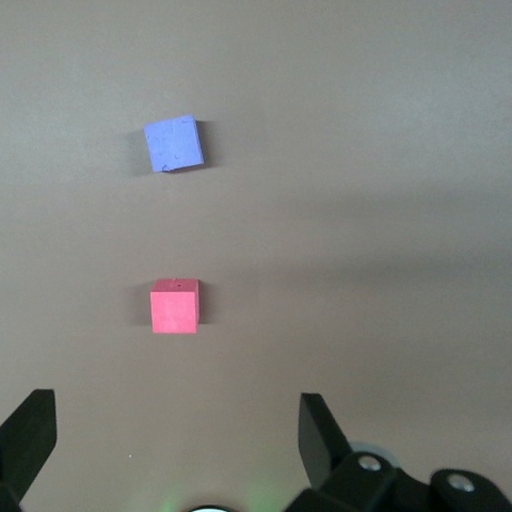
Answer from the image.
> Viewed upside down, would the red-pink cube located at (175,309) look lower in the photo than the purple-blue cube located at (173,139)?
no
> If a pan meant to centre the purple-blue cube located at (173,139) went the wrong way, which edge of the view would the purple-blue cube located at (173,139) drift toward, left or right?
left
